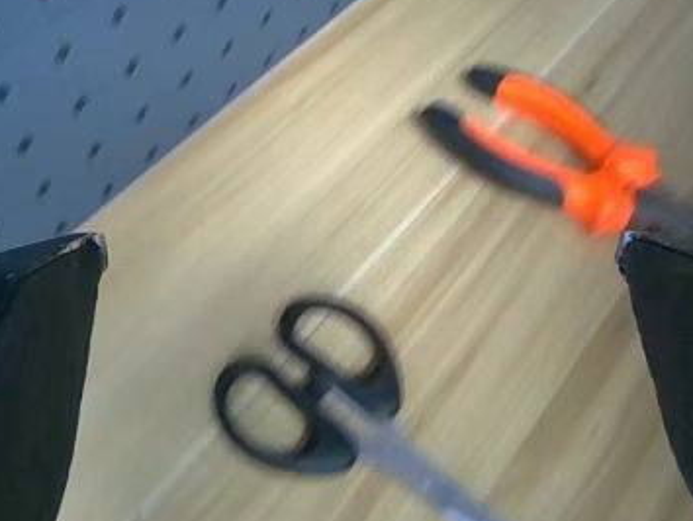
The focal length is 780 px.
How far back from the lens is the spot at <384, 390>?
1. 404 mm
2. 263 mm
2
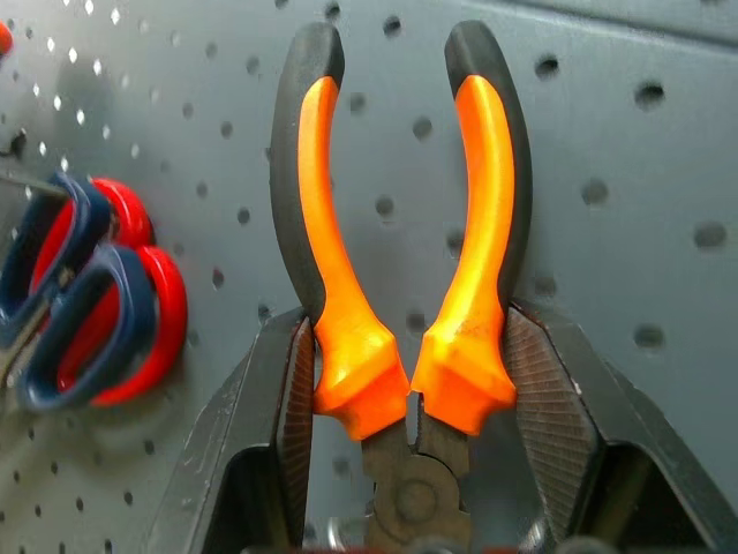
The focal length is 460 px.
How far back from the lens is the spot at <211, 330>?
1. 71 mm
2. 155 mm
2
